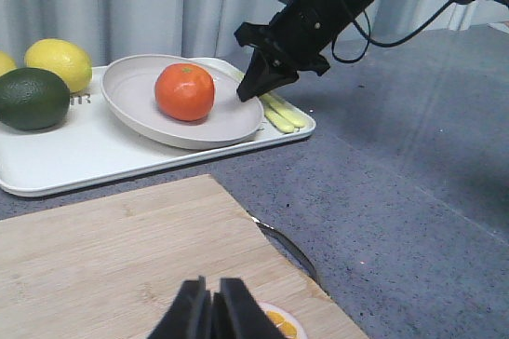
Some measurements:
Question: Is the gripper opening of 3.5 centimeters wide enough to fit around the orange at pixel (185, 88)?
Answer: no

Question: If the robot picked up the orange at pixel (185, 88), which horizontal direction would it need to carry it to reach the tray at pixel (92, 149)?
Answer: left

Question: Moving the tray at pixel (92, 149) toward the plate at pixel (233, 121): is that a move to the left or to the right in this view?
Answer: right

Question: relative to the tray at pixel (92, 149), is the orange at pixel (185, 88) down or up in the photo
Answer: up

